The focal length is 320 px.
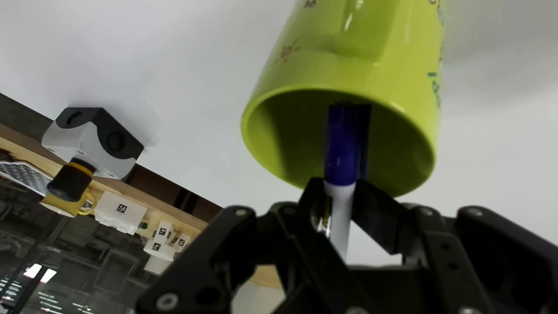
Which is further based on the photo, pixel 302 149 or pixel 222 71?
pixel 222 71

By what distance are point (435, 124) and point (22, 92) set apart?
0.499 metres

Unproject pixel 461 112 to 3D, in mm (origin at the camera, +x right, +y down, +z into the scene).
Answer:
(128, -33, 226)

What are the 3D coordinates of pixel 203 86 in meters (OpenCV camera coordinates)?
(-0.070, -0.065, 0.290)

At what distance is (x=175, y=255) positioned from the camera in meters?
1.033

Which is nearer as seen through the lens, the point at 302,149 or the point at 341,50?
the point at 341,50

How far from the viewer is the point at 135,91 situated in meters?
0.332

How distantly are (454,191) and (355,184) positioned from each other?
20.3 centimetres

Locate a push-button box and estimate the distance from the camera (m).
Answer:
[91, 142], 0.376 m

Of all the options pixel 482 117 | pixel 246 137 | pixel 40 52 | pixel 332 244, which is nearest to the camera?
pixel 332 244

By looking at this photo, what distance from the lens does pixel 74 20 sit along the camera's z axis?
268 mm

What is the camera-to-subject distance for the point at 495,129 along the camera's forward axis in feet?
0.756

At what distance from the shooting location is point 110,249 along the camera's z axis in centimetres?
485.8

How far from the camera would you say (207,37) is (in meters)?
0.239

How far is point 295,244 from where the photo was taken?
3.99 inches

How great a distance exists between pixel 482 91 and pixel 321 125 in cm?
10.9

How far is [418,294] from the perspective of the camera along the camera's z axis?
0.276ft

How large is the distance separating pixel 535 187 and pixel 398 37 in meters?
0.235
